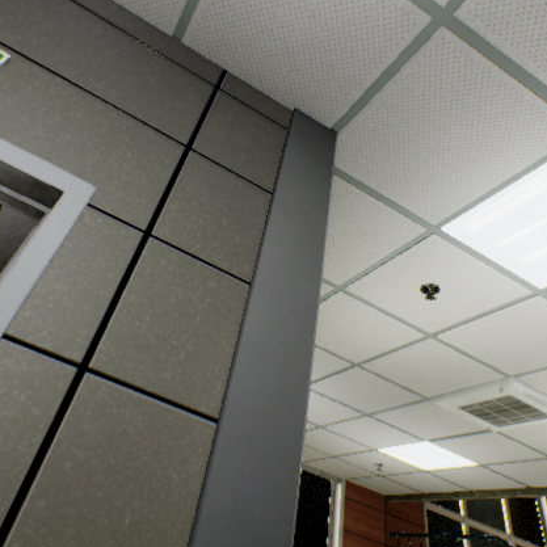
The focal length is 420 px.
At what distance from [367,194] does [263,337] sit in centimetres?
155

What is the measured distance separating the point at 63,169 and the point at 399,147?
5.92 ft

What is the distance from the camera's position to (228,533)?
1.21 metres

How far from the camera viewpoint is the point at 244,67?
210cm

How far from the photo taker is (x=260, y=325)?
1531 millimetres

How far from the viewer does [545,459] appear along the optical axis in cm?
589

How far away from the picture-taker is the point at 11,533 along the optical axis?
981 millimetres

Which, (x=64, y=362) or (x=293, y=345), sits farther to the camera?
(x=293, y=345)

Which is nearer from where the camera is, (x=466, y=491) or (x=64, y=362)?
(x=64, y=362)

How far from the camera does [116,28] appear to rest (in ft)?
5.99

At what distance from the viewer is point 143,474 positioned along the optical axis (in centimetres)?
117

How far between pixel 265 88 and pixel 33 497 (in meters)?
2.00

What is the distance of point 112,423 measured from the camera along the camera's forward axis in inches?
46.4

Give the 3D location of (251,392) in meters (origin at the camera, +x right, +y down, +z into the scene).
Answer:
(-0.08, 0.37, 1.41)

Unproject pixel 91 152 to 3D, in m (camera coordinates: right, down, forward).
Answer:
(-0.68, -0.45, 1.48)

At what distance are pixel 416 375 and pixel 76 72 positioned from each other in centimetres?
426

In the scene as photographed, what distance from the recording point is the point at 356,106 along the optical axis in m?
2.22

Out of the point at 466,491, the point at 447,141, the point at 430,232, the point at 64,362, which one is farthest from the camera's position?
the point at 466,491

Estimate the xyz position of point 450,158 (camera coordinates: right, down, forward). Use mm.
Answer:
(996, -666, 2392)

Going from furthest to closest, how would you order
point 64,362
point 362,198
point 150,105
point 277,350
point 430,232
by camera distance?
point 430,232, point 362,198, point 150,105, point 277,350, point 64,362

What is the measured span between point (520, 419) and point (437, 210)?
3.28 metres

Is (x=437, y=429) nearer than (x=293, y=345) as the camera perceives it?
No

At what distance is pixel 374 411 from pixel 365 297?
8.42 ft
